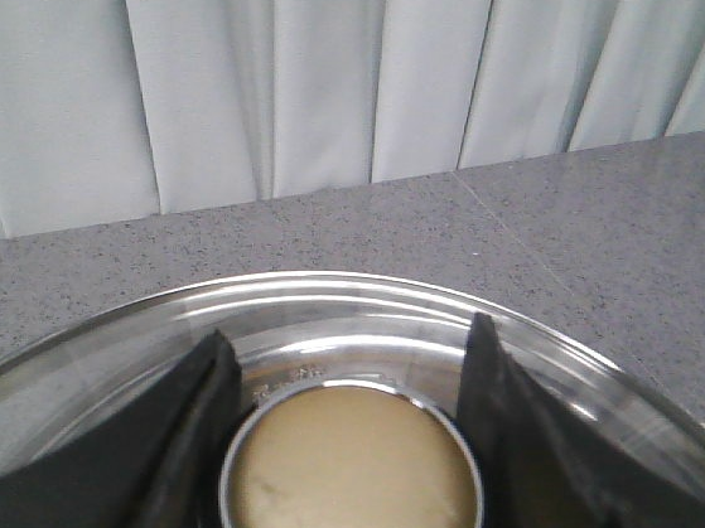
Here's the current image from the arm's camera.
Estimate the distance between the camera and point (10, 425).
[A] 43 mm [B] 156 mm [C] 81 mm [D] 299 mm
[B]
how much further is point (160, 269) than point (162, 487) from the cam
[A] 220 mm [B] 380 mm [C] 128 mm
[B]
How far is point (420, 211) from me, looking through this camera?
[A] 543 mm [B] 900 mm
[A]
Let me know the depth of point (534, 13).
[A] 338 mm [B] 523 mm
[B]
How far off is point (163, 39) from whoever took this picture?
[A] 420 mm [B] 240 mm
[A]
